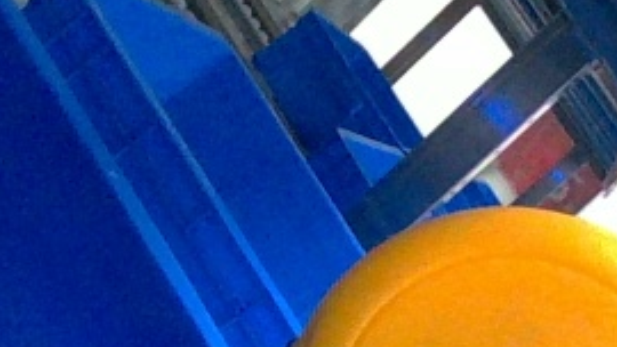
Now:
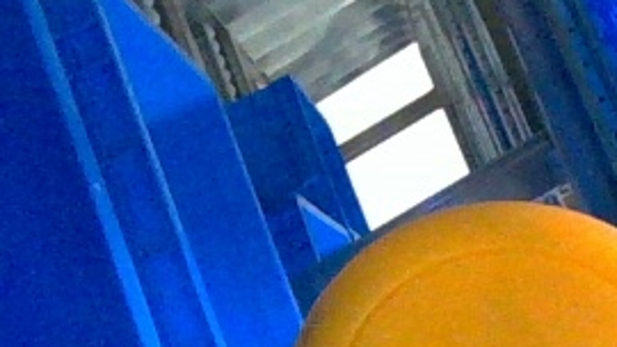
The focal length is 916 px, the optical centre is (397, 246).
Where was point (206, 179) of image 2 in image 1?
[241, 134]
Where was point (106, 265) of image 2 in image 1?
[138, 243]
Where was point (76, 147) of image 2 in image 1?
[86, 140]
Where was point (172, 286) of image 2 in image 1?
[217, 246]
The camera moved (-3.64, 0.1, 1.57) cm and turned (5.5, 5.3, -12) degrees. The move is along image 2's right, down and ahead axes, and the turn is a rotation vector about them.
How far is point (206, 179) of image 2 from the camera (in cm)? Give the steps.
Same point in image 1: (241, 134)
Lens distortion: small
Corrected for the turn = (241, 134) rotated by (-5.5, -5.3, 12) degrees = (173, 181)
Disparity in x = 173 - 206 = -33 px
Pixels from centre = 173 - 397 = -224 px
Depth = (focal length * move right - pixels from centre * move ahead) / disparity = (916 * (-3.64) - (-224) * 1.57) / (-33) = (-3334.24 - (-351.68)) / (-33) = -2982.56 / (-33) = 90.4 cm
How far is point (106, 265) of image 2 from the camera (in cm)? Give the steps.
Same point in image 1: (138, 243)
Lens distortion: small
Corrected for the turn = (138, 243) rotated by (-5.5, -5.3, 12) degrees = (41, 267)
Disparity in x = 41 - 106 = -65 px
Pixels from centre = 41 - 397 = -356 px
Depth = (focal length * move right - pixels from centre * move ahead) / disparity = (916 * (-3.64) - (-356) * 1.57) / (-65) = (-3334.24 - (-558.92)) / (-65) = -2775.32 / (-65) = 42.7 cm
